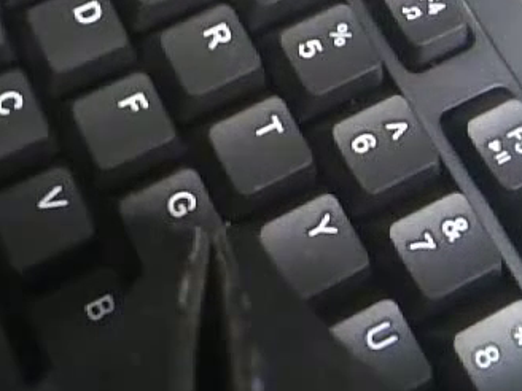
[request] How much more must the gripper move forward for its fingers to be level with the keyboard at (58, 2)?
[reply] Still 4cm.
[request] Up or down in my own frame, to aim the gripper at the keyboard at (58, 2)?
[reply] It's up in the gripper's frame.
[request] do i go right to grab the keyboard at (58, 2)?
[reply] no
